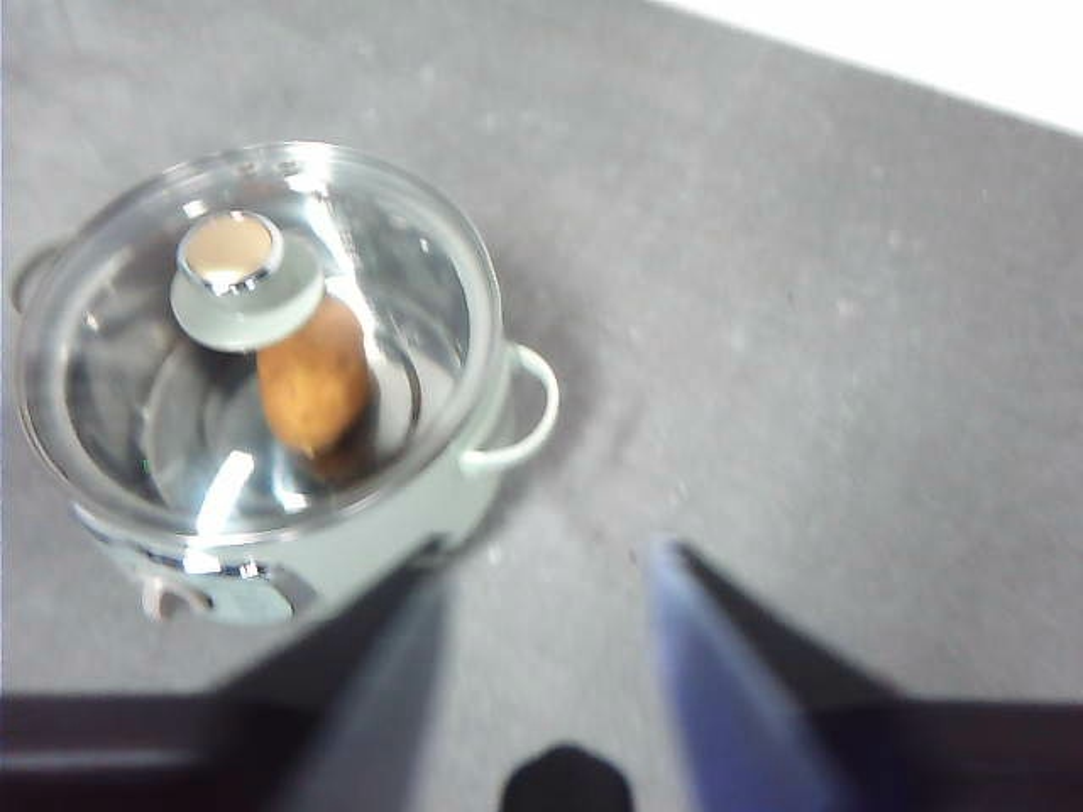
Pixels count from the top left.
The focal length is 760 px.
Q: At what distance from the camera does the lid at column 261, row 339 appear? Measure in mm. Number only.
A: 352
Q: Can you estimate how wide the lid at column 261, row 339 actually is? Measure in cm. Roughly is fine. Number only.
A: 24
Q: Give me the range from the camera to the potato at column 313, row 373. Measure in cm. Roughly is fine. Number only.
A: 41
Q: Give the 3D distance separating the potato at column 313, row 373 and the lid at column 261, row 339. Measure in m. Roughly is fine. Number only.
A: 0.06
